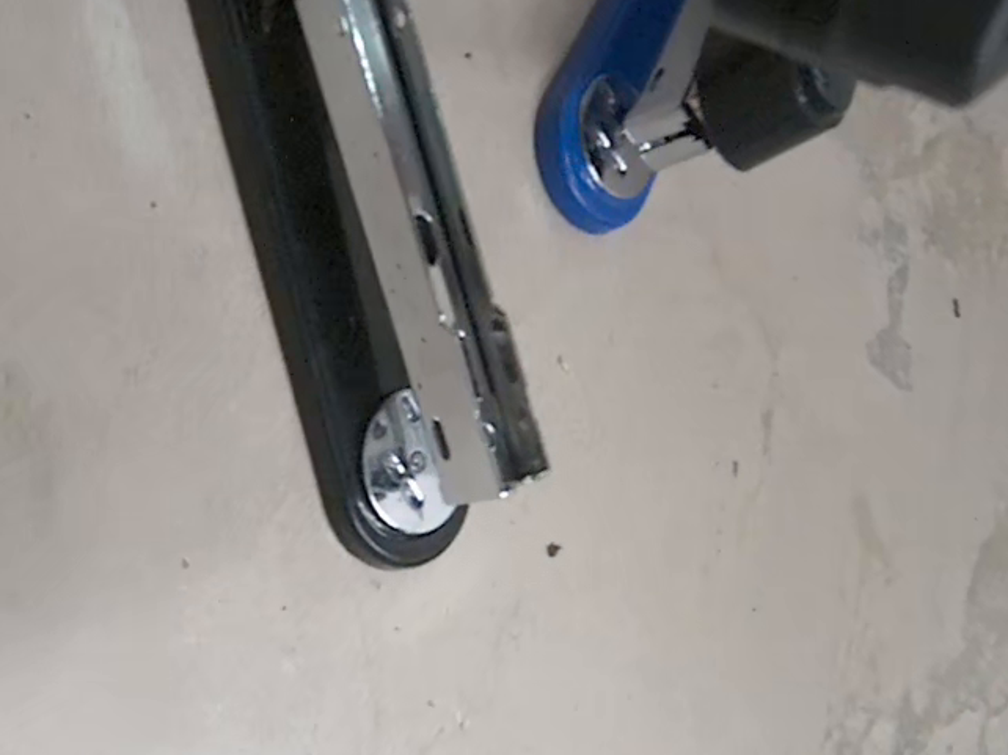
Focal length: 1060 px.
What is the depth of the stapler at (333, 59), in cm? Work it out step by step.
Actual size ≈ 4.1 cm
Edge pixels: (210, 95), (417, 36)
Size in the image = √((417 - 210)² + (95 - 36)²) = 215 px
Distance = focal length × actual size / size in the image = 1060 × 4.1 / 215 = 20.2 cm
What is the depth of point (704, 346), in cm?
30.1
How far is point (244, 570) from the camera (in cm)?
20.7
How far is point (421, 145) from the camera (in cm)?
20.0
